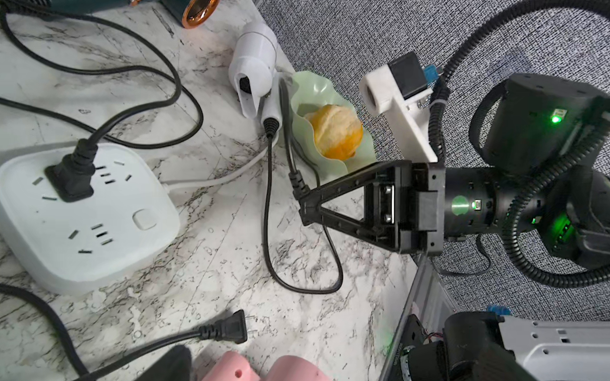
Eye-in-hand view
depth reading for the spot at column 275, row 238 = 37.6 cm.
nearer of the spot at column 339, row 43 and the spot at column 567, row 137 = The spot at column 567, row 137.
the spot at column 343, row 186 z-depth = 21.7 cm.
